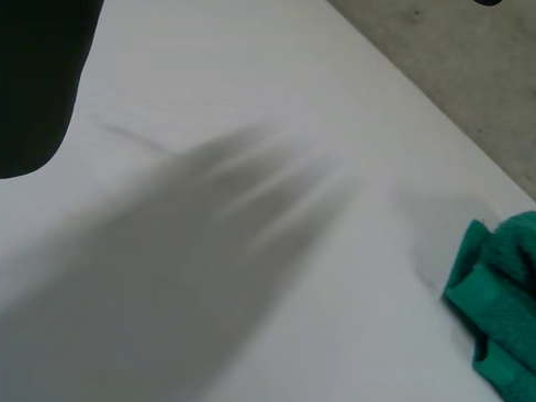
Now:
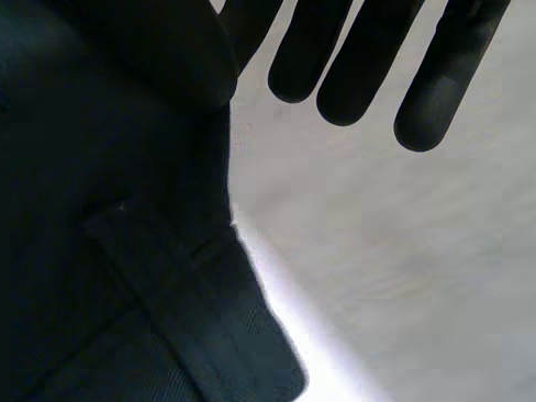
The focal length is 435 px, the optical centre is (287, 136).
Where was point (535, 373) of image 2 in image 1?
out of view
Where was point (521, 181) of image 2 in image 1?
out of view
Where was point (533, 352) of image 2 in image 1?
out of view
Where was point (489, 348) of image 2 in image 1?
out of view
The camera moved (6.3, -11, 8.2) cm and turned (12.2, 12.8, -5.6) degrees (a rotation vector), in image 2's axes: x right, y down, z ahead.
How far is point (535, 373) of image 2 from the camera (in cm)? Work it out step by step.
Match in image 1: out of view, so can't triangulate
Depth ≈ 51.0 cm
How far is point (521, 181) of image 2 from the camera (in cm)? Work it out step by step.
Match in image 1: out of view, so can't triangulate
Depth ≈ 51.2 cm
